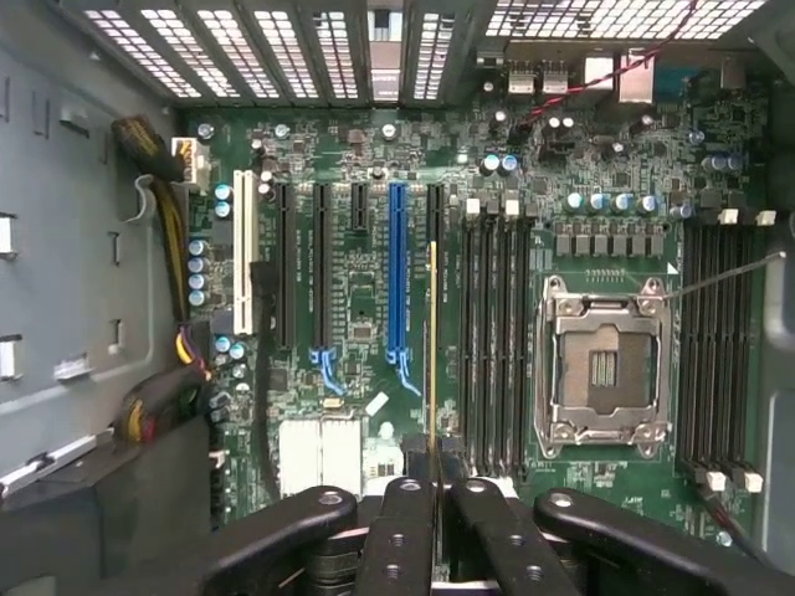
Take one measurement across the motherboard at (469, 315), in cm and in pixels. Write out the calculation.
Actual size ~ 31.4 cm
Edge pixels: (196, 320), (759, 311)
Size in pixels = sqrt((759 - 196)**2 + (320 - 311)**2) = 563 px
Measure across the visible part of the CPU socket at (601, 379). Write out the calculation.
Actual size ~ 8.3 cm
Edge pixels: (601, 443), (603, 294)
Size in pixels = sqrt((603 - 601)**2 + (443 - 294)**2) = 149 px
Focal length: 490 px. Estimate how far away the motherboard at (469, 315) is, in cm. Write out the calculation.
Depth = focal length * actual size / size in pixels = 490 * 31.4 / 563 = 27.3 cm
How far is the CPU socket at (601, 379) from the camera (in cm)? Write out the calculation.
Depth = focal length * actual size / size in pixels = 490 * 8.3 / 149 = 27.3 cm
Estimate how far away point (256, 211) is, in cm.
26.3
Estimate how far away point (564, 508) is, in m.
0.10
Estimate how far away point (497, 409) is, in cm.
27.2
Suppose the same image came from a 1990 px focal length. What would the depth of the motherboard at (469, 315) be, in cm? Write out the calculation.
Depth = focal length * actual size / size in pixels = 1990 * 31.4 / 563 = 111.0 cm
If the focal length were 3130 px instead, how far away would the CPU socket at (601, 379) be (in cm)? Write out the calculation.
Depth = focal length * actual size / size in pixels = 3130 * 8.3 / 149 = 174.4 cm
